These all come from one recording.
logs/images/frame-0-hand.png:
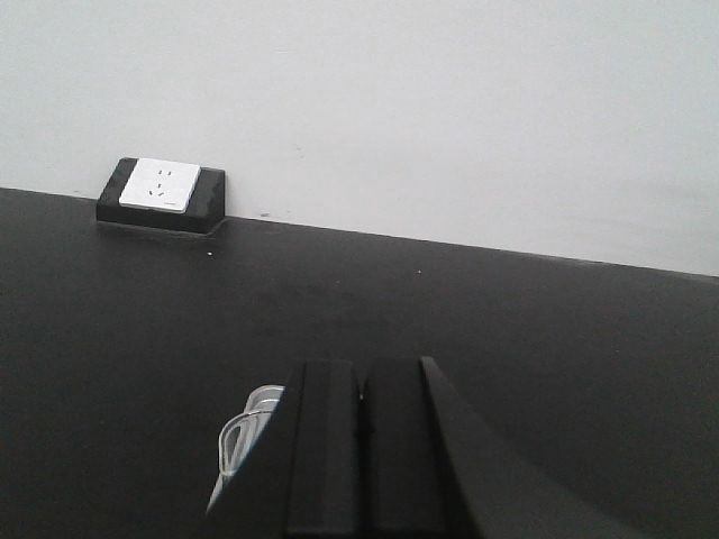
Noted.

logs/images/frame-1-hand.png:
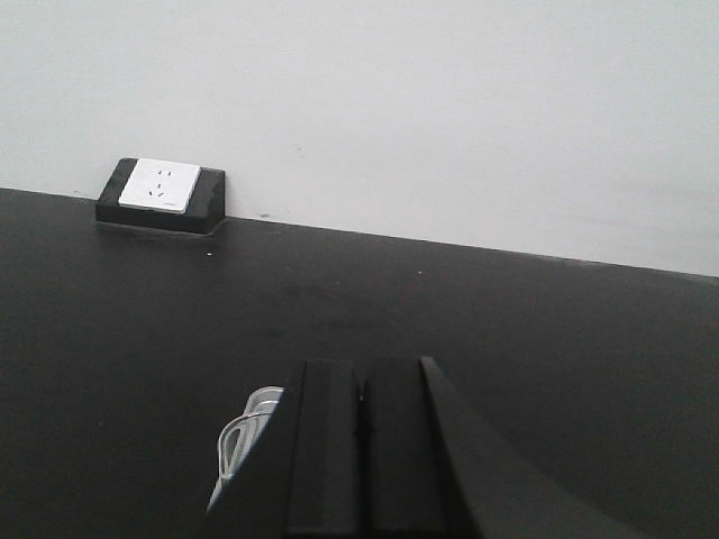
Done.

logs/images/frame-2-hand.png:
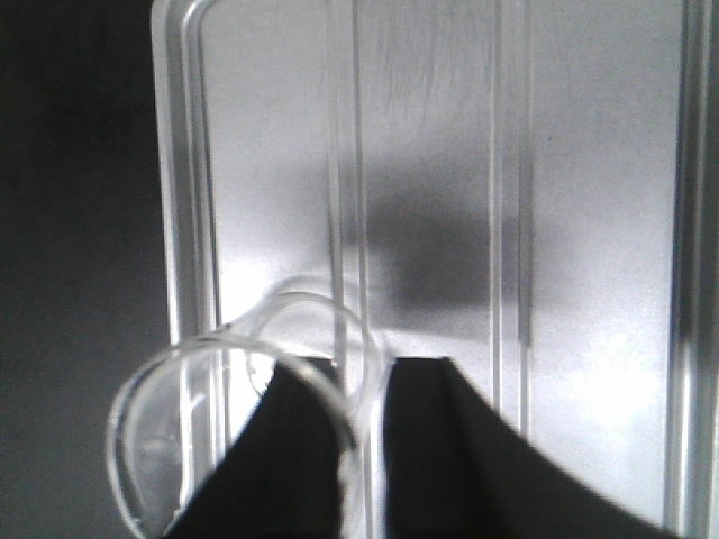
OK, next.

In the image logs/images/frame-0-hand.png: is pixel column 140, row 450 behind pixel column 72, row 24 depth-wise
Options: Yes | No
No
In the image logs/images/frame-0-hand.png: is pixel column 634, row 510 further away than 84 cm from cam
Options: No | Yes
No
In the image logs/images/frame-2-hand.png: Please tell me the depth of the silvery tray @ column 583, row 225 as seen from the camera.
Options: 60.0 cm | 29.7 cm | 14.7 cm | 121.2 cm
14.7 cm
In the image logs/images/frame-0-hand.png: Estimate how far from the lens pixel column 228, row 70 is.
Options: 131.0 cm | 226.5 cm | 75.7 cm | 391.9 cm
75.7 cm
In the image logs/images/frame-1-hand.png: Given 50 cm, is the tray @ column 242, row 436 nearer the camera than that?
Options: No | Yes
Yes
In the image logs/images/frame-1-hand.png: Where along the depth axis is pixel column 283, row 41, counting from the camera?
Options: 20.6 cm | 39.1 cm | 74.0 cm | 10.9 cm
74.0 cm
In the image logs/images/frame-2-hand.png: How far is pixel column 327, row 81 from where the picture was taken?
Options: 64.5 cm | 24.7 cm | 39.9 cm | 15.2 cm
15.2 cm
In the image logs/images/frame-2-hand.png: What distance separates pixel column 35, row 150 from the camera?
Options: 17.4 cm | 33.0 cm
17.4 cm
